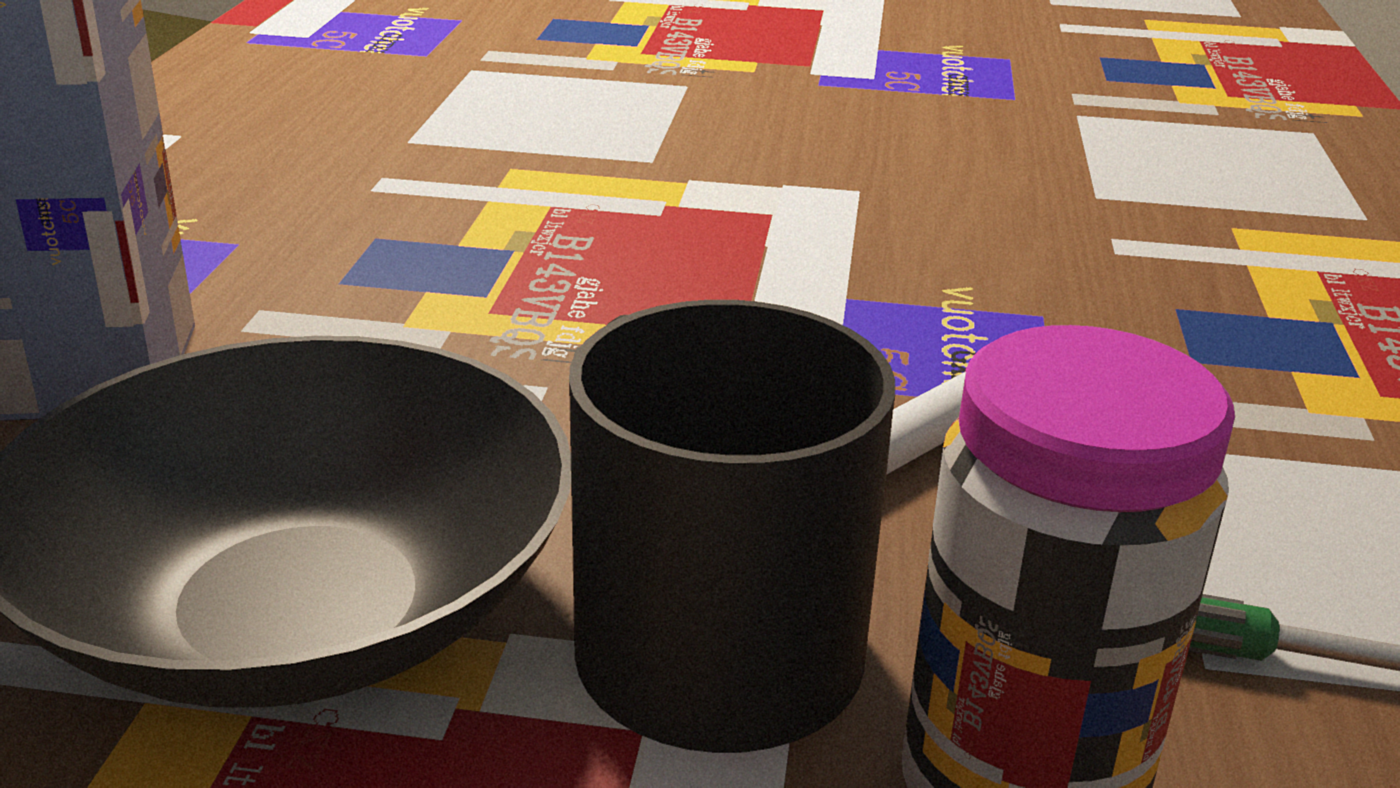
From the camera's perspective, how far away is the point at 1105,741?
321 millimetres

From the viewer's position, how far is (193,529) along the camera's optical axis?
1.454ft

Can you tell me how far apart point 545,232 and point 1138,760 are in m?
0.40

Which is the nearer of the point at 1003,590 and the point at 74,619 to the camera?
the point at 1003,590

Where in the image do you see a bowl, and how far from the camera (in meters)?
[276,516], 0.454 meters

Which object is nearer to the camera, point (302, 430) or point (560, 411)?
point (302, 430)

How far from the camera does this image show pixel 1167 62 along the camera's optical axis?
893 mm

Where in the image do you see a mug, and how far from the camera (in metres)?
(726, 545), 0.344 metres

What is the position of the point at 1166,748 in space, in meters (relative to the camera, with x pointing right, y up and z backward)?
(0.123, -0.093, -0.384)

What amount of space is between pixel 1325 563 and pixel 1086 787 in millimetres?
172

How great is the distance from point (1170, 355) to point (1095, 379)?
0.02 meters

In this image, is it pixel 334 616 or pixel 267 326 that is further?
pixel 267 326

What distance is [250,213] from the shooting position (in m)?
0.66

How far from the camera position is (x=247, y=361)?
463mm

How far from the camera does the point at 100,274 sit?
48.1cm

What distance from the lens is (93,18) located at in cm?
44.7

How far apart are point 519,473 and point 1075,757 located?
0.611ft

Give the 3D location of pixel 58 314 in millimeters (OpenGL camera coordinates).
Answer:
(-214, 27, -487)

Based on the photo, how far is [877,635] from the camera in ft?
1.38
